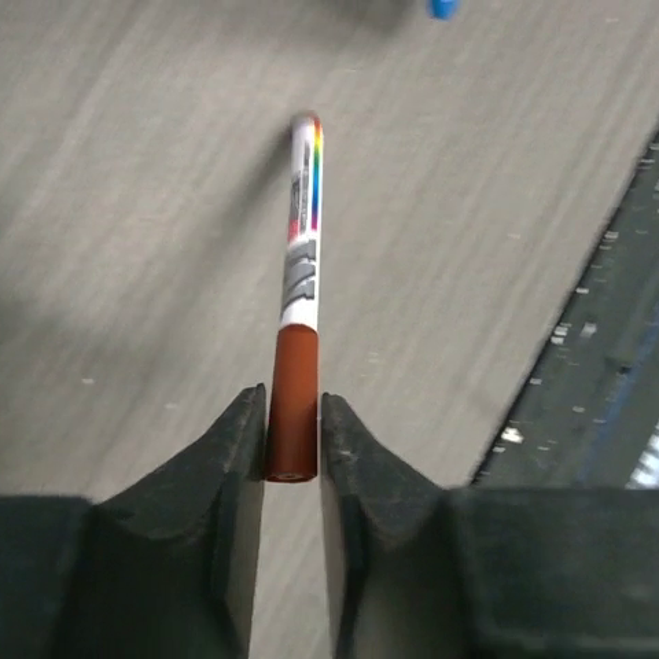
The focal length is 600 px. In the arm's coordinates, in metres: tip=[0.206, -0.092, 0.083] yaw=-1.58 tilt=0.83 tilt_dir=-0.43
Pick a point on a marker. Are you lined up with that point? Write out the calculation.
Marker: pixel (290, 467)
Spot straight below the gripper: (290, 404)
Offset right in the image: about -0.009 m
Offset up in the image: about -0.008 m
Image right, in the arm's axes = (cos(yaw), sin(yaw)) = (cos(-1.58), sin(-1.58)) = (-0.009, -1.000)
Image up, in the arm's axes = (-sin(yaw), cos(yaw)) = (1.000, -0.009)
Move = offset right * image right + offset up * image up = -0.009 * (-0.009, -1.000) + (-0.008) * (1.000, -0.009) = (-0.008, 0.009) m
Goal = tip + move = (0.206, -0.092) + (-0.008, 0.009) = (0.198, -0.083) m
Distance to move = sqrt((-0.008)^2 + 0.009^2) = 0.012 m
Lined up (within 0.02 m)? 0.012 < 0.02, so yes
